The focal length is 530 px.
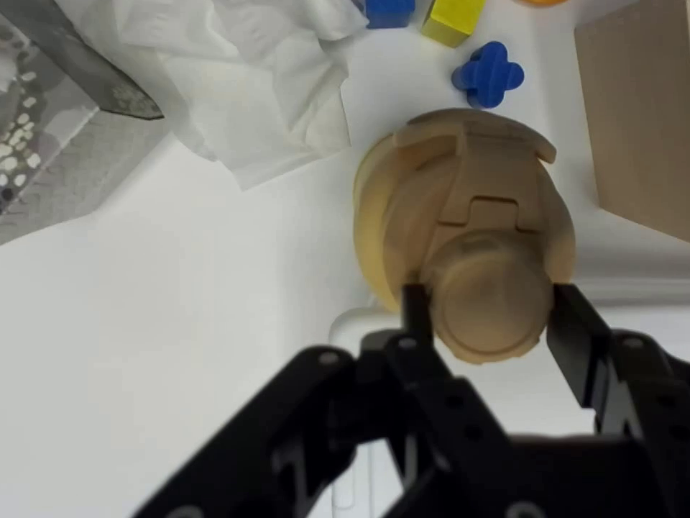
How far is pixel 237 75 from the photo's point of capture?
14.21 inches

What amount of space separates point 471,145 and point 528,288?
48 mm

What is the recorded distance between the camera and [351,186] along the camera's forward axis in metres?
0.397

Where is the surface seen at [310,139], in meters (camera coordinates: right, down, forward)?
(-0.024, -0.087, 0.389)

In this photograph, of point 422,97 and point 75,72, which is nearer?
point 75,72

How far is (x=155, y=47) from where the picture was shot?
1.128 ft

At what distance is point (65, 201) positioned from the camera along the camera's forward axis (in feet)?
1.090

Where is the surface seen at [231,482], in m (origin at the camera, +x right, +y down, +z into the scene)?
(-0.018, 0.036, 0.086)

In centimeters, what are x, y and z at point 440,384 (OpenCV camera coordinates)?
(1.9, 2.4, 10.1)

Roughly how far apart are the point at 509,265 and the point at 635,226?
0.307 meters

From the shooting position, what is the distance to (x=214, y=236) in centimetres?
41.1

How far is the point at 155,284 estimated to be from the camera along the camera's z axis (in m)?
0.423

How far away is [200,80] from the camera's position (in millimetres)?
364

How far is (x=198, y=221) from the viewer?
16.09 inches

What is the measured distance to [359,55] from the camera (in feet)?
1.230

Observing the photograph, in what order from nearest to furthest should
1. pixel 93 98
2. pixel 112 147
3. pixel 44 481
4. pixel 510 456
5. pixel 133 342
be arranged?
1. pixel 510 456
2. pixel 93 98
3. pixel 112 147
4. pixel 133 342
5. pixel 44 481

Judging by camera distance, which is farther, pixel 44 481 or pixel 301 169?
pixel 44 481

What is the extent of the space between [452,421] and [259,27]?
0.296 meters

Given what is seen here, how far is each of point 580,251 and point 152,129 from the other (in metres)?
0.323

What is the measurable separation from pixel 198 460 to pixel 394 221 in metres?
0.105

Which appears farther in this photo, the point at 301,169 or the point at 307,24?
the point at 301,169

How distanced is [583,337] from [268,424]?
0.273ft

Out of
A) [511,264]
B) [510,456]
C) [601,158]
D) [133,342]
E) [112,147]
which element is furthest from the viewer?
[133,342]
